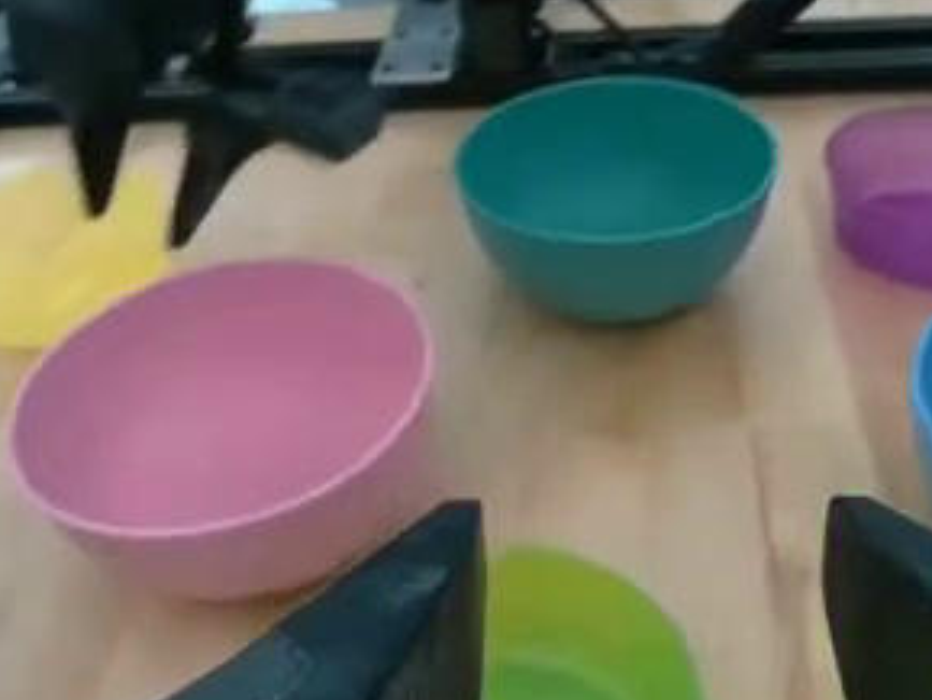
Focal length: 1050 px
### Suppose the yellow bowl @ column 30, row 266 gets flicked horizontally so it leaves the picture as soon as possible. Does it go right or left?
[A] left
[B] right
A

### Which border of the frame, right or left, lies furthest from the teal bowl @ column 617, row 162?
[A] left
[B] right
A

